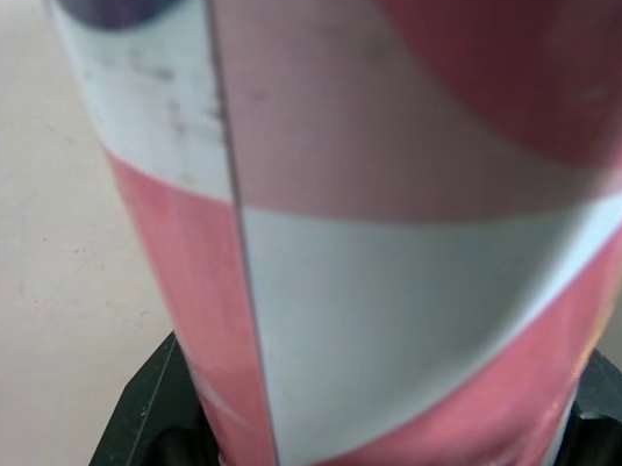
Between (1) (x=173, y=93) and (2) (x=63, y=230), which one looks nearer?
(1) (x=173, y=93)

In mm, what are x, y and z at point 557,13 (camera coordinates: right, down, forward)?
(25, -22, 46)

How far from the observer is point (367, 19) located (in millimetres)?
44

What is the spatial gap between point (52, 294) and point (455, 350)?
0.108 m

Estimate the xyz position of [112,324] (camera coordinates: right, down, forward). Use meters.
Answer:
(-0.051, 0.024, 0.119)

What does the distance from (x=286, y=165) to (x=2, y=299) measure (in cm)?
10.9

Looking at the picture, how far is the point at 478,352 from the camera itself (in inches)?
2.24

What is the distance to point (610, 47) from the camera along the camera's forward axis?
50 millimetres

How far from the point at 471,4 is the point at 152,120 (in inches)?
1.48

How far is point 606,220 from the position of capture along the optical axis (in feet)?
0.269

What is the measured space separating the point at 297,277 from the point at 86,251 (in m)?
0.094

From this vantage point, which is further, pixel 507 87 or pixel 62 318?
pixel 62 318

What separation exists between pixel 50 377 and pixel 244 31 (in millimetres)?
106

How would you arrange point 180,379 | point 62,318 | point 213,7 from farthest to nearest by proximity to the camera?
point 62,318
point 180,379
point 213,7

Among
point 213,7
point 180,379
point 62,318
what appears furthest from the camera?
point 62,318

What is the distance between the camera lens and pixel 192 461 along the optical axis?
65mm

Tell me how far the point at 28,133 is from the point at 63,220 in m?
0.031

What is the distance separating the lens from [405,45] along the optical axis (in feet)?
0.147

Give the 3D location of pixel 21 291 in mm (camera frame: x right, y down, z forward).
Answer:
(-76, 15, 122)

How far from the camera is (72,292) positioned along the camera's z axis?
122 millimetres

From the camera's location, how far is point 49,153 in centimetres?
13.6

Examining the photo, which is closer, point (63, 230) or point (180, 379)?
point (180, 379)

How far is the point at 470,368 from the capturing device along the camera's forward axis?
0.187ft
